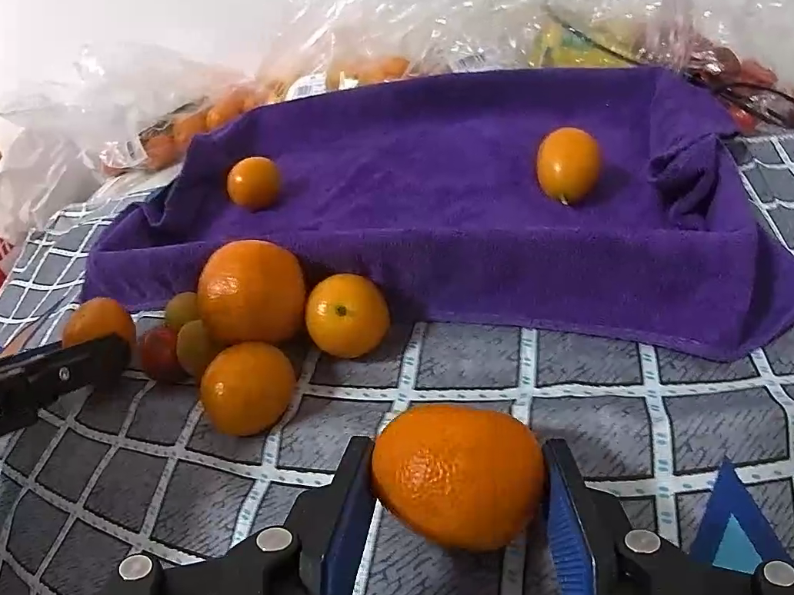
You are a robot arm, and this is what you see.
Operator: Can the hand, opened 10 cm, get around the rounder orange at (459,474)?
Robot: Yes.
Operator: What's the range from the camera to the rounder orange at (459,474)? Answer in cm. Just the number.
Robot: 9.9
